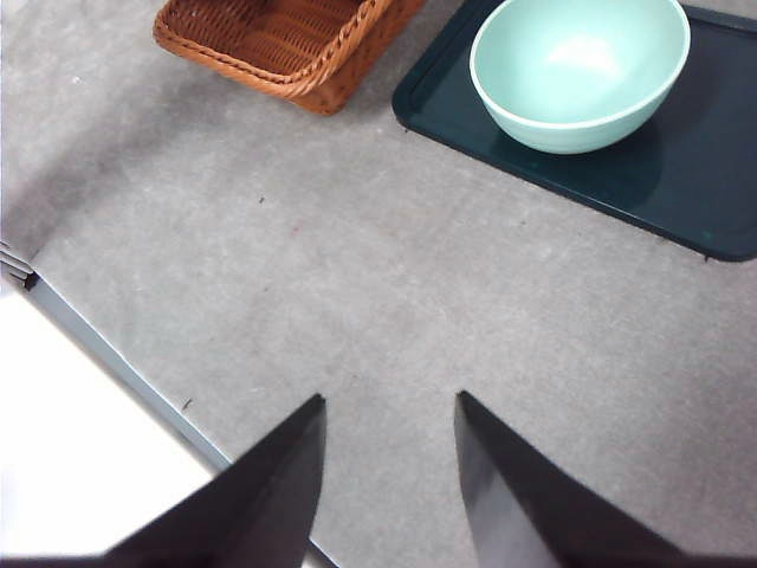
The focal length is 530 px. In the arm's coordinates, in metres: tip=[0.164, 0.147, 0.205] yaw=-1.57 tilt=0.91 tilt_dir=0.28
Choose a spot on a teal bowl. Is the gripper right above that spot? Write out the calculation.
Teal bowl: pixel (571, 73)
Spot straight below the gripper: (503, 500)
Error right in the image ≈ 0.074 m
Error up in the image ≈ 0.269 m
Image right, in the arm's axes = (cos(yaw), sin(yaw)) = (cos(-1.57), sin(-1.57)) = (0.001, -1.000)
Image up, in the arm's axes = (-sin(yaw), cos(yaw)) = (1.000, 0.001)
Move = error right * image right + error up * image up = 0.074 * (0.001, -1.000) + 0.269 * (1.000, 0.001) = (0.269, -0.074) m
Goal = tip + move = (0.164, 0.147) + (0.269, -0.074) = (0.433, 0.073) m
Length of the move = sqrt(0.269^2 + (-0.074)^2) = 0.279 m
Lined up (within 0.02 m)? 0.279 >= 0.02, so no
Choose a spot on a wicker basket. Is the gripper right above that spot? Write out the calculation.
Wicker basket: pixel (305, 52)
Spot straight below the gripper: (503, 500)
Error right in the image ≈ -0.128 m
Error up in the image ≈ 0.352 m
Image right, in the arm's axes = (cos(yaw), sin(yaw)) = (cos(-1.57), sin(-1.57)) = (0.001, -1.000)
Image up, in the arm's axes = (-sin(yaw), cos(yaw)) = (1.000, 0.001)
Move = error right * image right + error up * image up = -0.128 * (0.001, -1.000) + 0.352 * (1.000, 0.001) = (0.352, 0.128) m
Goal = tip + move = (0.164, 0.147) + (0.352, 0.128) = (0.516, 0.275) m
Length of the move = sqrt(0.352^2 + 0.128^2) = 0.375 m
Lined up (within 0.02 m)? 0.375 >= 0.02, so no
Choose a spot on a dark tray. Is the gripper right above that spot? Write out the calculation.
Dark tray: pixel (679, 178)
Spot straight below the gripper: (503, 500)
Error right in the image ≈ 0.121 m
Error up in the image ≈ 0.174 m
Image right, in the arm's axes = (cos(yaw), sin(yaw)) = (cos(-1.57), sin(-1.57)) = (0.001, -1.000)
Image up, in the arm's axes = (-sin(yaw), cos(yaw)) = (1.000, 0.001)
Move = error right * image right + error up * image up = 0.121 * (0.001, -1.000) + 0.174 * (1.000, 0.001) = (0.174, -0.121) m
Goal = tip + move = (0.164, 0.147) + (0.174, -0.121) = (0.338, 0.026) m
Length of the move = sqrt(0.174^2 + (-0.121)^2) = 0.212 m
Lined up (within 0.02 m)? 0.212 >= 0.02, so no
